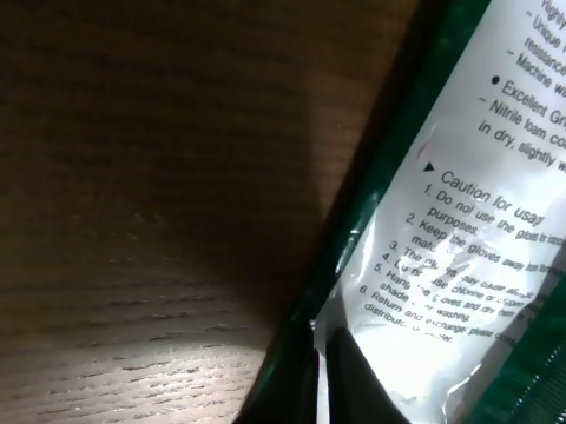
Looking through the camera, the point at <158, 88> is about 6 cm away.
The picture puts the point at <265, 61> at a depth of 6 cm.
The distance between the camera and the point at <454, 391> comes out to 10 cm.
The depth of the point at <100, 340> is 8 cm.
